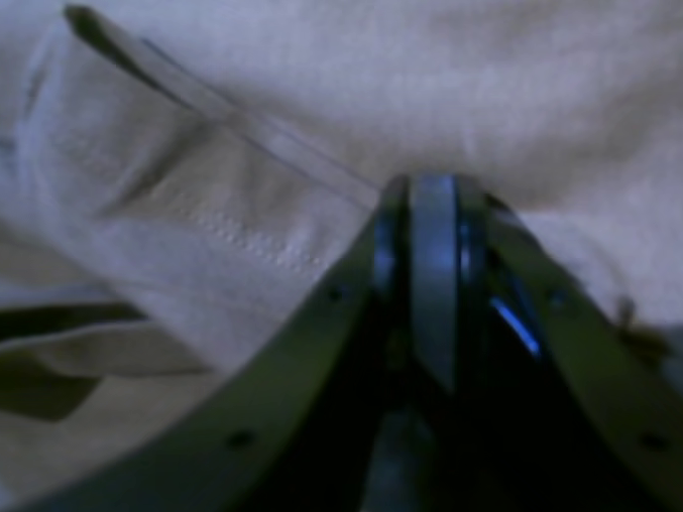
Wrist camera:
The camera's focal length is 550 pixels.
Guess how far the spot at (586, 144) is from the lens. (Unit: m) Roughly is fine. 0.11
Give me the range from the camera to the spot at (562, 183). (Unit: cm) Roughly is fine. 11
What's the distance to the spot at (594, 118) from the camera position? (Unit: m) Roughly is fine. 0.11
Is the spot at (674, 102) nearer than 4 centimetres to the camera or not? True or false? false
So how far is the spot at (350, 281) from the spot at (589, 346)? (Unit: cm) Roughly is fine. 4
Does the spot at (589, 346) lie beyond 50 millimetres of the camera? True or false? true
